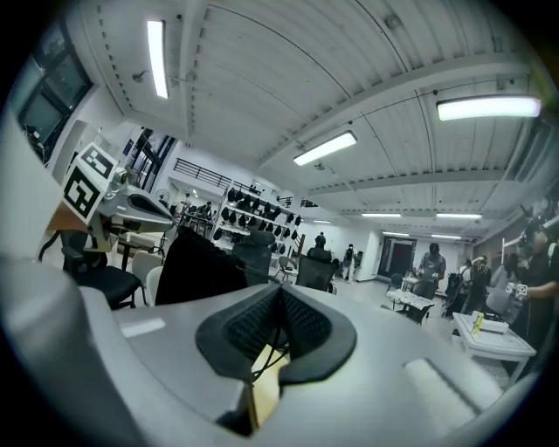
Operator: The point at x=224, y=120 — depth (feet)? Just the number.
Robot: 6.7
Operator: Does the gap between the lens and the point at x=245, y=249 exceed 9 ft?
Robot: No
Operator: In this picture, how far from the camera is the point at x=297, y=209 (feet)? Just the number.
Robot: 13.4
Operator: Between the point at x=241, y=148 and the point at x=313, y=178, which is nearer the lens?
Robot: point at x=241, y=148
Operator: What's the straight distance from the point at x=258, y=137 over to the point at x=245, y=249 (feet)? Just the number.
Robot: 7.6
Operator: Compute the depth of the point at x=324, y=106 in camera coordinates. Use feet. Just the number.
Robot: 4.5
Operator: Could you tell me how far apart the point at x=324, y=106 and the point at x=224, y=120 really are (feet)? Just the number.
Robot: 6.0
